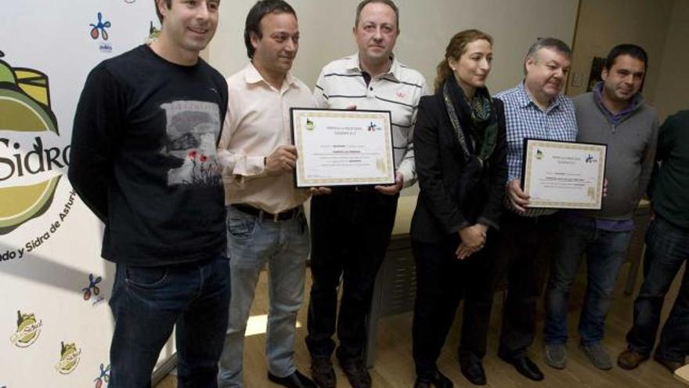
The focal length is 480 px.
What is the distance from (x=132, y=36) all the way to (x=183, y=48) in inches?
21.8

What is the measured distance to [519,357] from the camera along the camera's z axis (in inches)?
99.1

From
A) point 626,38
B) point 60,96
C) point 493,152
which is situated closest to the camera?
point 60,96

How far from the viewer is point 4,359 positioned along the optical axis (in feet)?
4.74

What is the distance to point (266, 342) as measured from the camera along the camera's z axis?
2.20 meters

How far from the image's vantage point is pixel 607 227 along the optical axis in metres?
2.41

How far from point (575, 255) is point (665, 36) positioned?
4233 mm

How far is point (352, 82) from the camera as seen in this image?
1.98 m

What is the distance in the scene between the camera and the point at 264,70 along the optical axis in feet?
5.64

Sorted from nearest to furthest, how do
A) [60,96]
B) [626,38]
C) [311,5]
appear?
[60,96]
[311,5]
[626,38]

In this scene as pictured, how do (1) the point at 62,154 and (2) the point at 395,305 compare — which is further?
(2) the point at 395,305

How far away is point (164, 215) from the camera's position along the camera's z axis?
1272mm

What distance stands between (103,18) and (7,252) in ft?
2.54

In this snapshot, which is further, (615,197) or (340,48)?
(340,48)

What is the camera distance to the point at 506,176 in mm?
2062

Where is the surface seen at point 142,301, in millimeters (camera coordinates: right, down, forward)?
(-544, 288, 1301)

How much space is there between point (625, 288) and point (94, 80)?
3767 mm

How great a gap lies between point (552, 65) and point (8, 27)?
1987 mm

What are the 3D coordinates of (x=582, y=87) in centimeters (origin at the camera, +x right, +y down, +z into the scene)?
(232, -104, 471)

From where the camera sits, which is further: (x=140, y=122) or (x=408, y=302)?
(x=408, y=302)

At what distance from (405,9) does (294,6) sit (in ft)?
2.90

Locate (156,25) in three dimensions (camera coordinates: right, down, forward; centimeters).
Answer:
(-69, -62, 177)

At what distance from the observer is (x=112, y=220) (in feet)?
4.23
